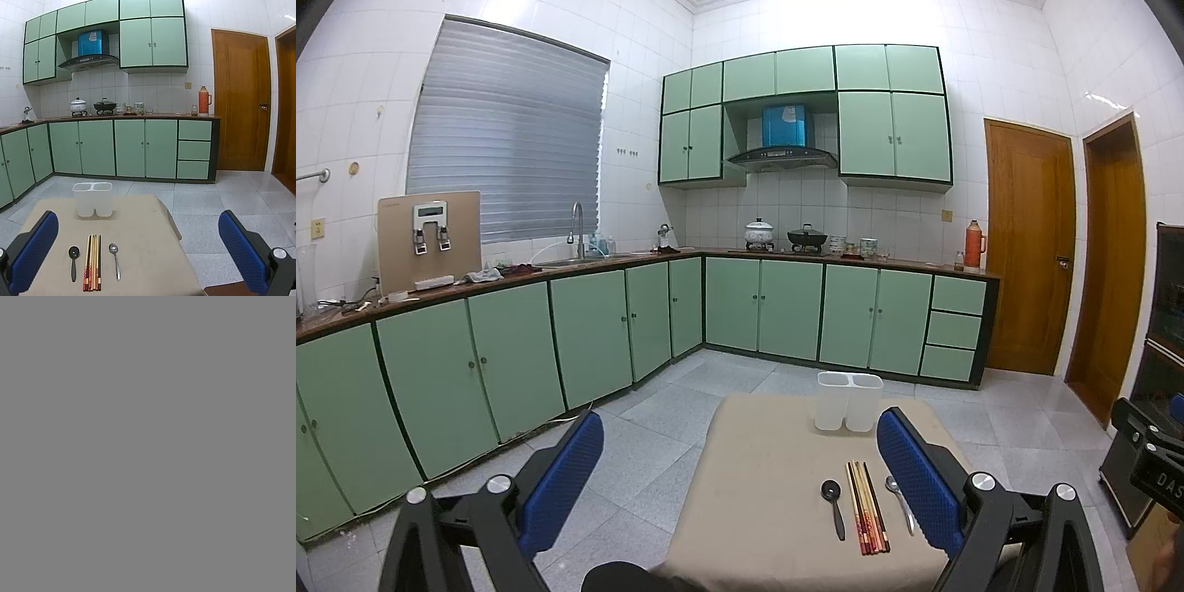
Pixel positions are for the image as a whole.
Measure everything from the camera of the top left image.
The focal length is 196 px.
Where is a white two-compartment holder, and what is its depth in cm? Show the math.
Pixel: (93, 195)
Endpoints: (75, 199), (113, 199)
Size in the image = 113 - 75 = 38 px
True size ~ 14.9 cm
Distance from the camera = focal length * true size / size in the image = 196 * 14.9 / 38 = 76.9 cm
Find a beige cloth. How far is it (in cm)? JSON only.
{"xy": [138, 268], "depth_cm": 48.7}
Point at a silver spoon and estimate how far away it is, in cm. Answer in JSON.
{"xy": [115, 257], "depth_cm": 53.0}
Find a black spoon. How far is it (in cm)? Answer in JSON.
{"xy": [74, 255], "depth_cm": 52.4}
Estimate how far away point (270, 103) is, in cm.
224.5
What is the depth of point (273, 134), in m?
2.311
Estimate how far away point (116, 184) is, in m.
2.301
